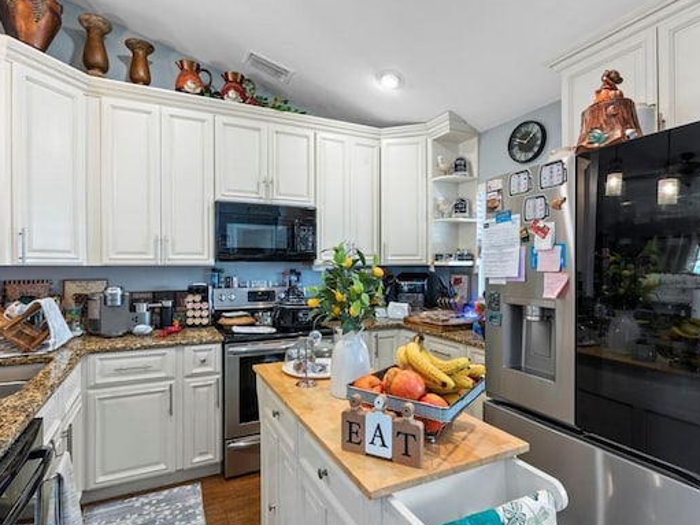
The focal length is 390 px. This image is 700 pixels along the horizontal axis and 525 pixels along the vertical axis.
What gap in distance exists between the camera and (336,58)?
9.06 ft

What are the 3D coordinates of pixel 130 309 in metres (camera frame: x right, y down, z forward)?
(-1.56, 0.33, 2.76)

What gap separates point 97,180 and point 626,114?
2848mm

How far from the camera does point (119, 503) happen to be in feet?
7.59

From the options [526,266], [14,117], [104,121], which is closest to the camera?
[526,266]

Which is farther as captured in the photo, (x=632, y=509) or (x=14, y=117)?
(x=14, y=117)

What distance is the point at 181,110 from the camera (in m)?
2.72

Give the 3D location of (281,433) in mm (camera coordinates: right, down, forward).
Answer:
(-260, 646, 1499)

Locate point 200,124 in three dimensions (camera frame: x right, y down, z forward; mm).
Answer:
(-1074, -995, 2780)

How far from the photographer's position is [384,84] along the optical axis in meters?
2.91

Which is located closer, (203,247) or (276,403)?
(276,403)

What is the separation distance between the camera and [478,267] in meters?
3.30

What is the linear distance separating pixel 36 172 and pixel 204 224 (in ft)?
3.26

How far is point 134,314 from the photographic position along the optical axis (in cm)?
261

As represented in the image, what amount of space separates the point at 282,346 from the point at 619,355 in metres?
1.91

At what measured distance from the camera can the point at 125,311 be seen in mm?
2508

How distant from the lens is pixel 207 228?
2806mm

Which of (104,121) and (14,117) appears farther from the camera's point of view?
(104,121)

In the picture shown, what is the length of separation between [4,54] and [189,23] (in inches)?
44.7

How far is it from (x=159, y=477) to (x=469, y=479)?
220cm

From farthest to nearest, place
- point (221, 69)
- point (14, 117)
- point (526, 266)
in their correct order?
point (221, 69) → point (14, 117) → point (526, 266)

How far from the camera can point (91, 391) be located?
224cm

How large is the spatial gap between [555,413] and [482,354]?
837 millimetres
